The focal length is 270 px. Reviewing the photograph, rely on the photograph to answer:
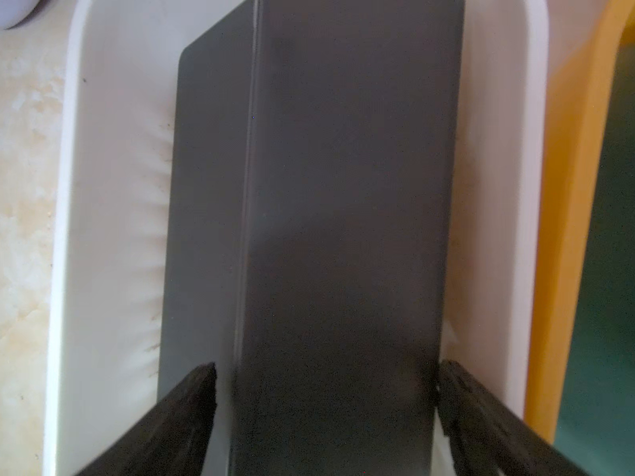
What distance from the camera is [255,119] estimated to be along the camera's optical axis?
8.3 cm

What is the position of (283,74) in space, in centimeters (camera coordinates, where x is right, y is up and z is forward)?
(-1.1, 4.8, 8.4)

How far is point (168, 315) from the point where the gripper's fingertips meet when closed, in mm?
85

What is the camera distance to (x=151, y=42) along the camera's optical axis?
12.4cm

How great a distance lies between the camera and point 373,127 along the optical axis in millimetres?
88

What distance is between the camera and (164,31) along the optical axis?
4.91 inches

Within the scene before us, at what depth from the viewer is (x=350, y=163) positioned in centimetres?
8.7

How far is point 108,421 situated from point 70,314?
0.159 feet

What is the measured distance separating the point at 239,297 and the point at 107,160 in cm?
8.6

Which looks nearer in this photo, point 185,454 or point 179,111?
point 185,454

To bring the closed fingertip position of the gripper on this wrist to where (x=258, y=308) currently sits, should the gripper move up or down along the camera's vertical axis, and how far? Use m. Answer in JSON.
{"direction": "up", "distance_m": 0.029}

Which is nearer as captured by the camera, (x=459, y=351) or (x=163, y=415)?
(x=163, y=415)

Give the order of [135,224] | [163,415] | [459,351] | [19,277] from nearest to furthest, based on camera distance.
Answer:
1. [163,415]
2. [459,351]
3. [135,224]
4. [19,277]

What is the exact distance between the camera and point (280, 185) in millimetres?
84

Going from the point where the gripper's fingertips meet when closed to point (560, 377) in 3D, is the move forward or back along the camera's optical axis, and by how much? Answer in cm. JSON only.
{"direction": "back", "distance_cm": 1.7}

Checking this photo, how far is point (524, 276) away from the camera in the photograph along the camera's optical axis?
7.8 cm

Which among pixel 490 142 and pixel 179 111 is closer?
pixel 490 142

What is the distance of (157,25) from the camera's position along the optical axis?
0.398 feet

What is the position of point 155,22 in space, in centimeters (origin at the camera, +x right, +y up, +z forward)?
(-7.3, 9.0, 12.0)

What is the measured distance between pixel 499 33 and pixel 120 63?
14.8 cm

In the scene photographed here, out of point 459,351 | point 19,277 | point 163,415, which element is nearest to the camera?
point 163,415

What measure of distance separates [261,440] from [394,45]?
12.5 centimetres

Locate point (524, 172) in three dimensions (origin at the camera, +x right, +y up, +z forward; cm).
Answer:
(6.2, 1.8, 7.8)

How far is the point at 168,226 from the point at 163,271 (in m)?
0.02

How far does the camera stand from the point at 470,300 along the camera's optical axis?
0.10 meters

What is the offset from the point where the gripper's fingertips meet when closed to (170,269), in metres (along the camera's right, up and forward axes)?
(-0.075, 0.035, 0.037)

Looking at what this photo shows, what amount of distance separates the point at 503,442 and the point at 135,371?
14.8 centimetres
